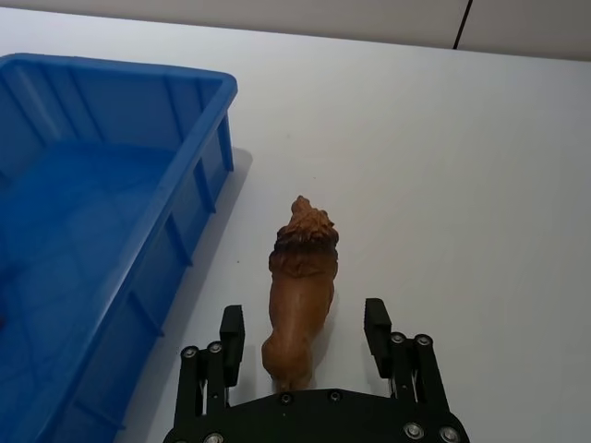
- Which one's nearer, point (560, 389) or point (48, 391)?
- Point (48, 391)
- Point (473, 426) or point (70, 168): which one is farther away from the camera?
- Point (70, 168)
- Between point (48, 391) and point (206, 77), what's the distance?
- 20.5 cm
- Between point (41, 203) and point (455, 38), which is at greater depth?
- Point (455, 38)
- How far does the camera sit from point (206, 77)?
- 25.0 cm
